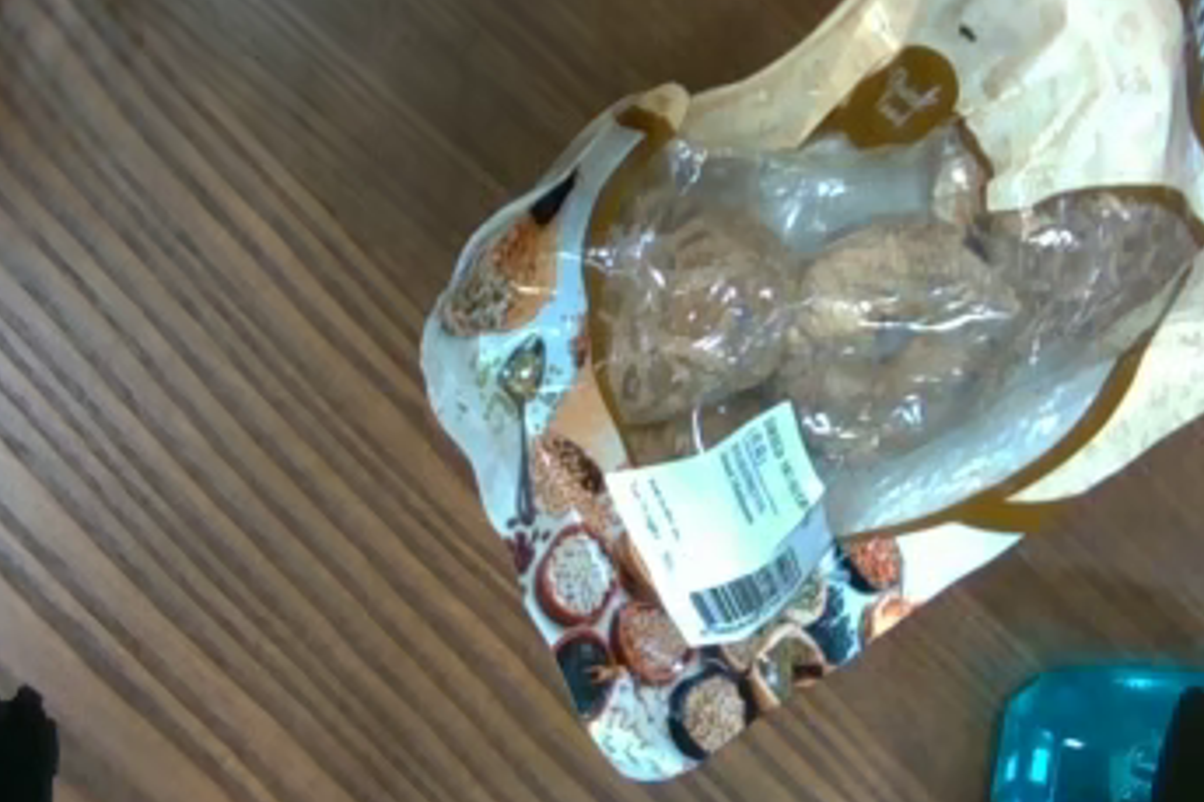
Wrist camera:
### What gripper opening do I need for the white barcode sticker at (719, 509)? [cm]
about 3.6 cm

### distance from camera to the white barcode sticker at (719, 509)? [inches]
about 8.5 in

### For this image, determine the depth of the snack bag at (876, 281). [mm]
about 209 mm

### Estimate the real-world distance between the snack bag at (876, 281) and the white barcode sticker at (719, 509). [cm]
about 5.2 cm

